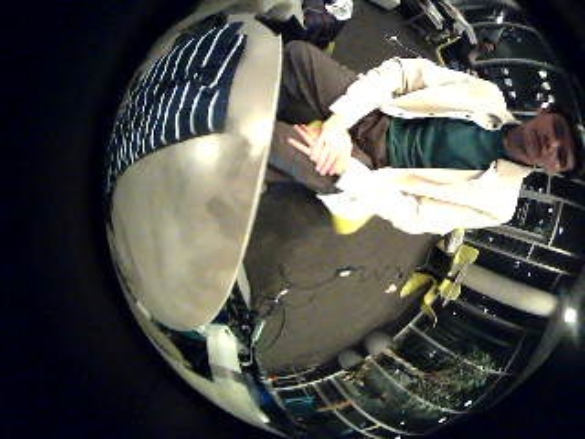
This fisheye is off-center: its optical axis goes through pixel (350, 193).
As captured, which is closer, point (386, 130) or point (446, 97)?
point (446, 97)

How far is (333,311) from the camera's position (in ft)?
4.125

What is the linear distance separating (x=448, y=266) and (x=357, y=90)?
3245mm

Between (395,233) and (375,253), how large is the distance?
1.108 feet

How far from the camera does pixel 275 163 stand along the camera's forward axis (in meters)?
0.350

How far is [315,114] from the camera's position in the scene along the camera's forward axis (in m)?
0.452

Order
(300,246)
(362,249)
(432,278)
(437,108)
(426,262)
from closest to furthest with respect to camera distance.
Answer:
(437,108), (300,246), (362,249), (432,278), (426,262)

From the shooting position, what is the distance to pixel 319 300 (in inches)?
44.60

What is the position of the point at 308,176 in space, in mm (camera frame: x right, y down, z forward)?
(-119, -46, 366)

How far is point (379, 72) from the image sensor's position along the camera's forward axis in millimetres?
311

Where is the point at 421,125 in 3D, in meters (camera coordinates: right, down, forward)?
(0.227, -0.220, 0.386)

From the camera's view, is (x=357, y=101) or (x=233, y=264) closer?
(x=233, y=264)

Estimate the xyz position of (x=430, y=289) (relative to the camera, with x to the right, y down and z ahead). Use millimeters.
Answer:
(1267, 1542, 1710)

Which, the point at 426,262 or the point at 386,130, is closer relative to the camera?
the point at 386,130

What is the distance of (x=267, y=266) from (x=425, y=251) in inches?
90.98

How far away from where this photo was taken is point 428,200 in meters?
0.379

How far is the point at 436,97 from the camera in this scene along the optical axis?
29.5 cm

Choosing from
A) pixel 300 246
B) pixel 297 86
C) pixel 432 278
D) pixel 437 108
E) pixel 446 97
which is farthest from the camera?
pixel 432 278

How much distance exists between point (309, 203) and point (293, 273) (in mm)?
597

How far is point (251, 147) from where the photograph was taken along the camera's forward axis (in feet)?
0.486

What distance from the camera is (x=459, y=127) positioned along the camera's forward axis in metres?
0.286

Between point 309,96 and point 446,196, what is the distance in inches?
20.78

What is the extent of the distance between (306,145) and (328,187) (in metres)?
0.139
